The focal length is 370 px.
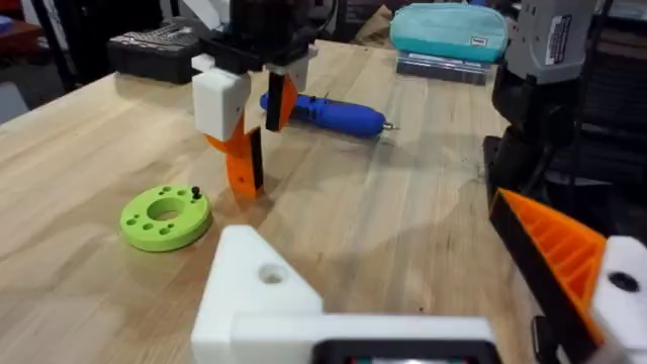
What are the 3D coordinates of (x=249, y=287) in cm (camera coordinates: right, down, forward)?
(-2.4, 3.5, 12.6)

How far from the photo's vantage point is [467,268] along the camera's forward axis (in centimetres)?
37.0

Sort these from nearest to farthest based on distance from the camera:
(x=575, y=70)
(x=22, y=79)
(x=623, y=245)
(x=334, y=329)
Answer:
(x=334, y=329) → (x=623, y=245) → (x=575, y=70) → (x=22, y=79)

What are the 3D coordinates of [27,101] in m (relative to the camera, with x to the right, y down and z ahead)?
(-1.934, -0.556, 2.431)

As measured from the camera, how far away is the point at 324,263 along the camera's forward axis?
1.203ft

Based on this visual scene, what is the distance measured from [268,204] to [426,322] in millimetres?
339

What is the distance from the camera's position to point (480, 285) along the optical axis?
0.354 m

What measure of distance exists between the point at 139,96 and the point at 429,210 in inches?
20.87

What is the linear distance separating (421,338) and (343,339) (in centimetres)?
2.3

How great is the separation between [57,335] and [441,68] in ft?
2.433

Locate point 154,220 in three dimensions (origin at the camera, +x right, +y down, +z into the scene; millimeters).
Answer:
(-168, 35, 372)

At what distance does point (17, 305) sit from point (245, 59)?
11.20 inches

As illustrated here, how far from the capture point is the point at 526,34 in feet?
1.179

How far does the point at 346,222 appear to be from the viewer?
41.5cm

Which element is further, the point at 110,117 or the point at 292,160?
the point at 110,117

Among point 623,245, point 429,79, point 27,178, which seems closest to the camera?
point 623,245

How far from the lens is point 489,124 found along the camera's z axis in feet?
2.040

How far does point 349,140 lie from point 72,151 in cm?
38.9

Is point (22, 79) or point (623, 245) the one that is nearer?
point (623, 245)

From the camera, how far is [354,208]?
17.14 inches

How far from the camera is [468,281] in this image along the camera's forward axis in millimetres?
356

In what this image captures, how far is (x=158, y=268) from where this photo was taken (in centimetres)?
35.2

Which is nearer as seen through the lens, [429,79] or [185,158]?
[185,158]
